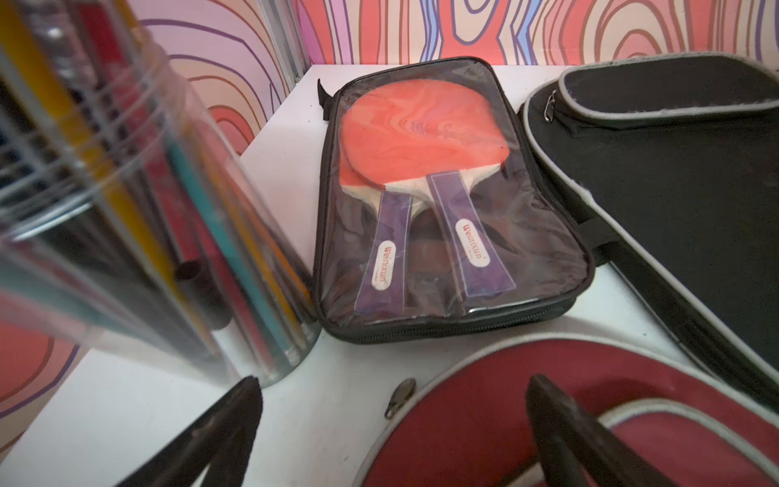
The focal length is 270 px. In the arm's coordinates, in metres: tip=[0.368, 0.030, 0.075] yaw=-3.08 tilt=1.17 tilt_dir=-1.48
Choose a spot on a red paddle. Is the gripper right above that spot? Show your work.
Red paddle: at (423, 141)
Where the gripper would land: (397, 417)
Error right in the picture: about 0.027 m
Error up in the picture: about 0.195 m
Picture right, in the arm's axes = (cos(yaw), sin(yaw)) = (cos(-3.08), sin(-3.08)) = (-0.998, -0.062)
Picture up, in the arm's axes = (-sin(yaw), cos(yaw)) = (0.062, -0.998)
Move = error right * picture right + error up * picture up = 0.027 * (-0.998, -0.062) + 0.195 * (0.062, -0.998) = (-0.015, -0.196) m
New position = tip + move = (0.368, 0.030) + (-0.015, -0.196) = (0.353, -0.166) m
Length of the move = sqrt((-0.015)^2 + (-0.196)^2) = 0.197 m
Lined up (within 0.02 m)? 0.197 >= 0.02, so no
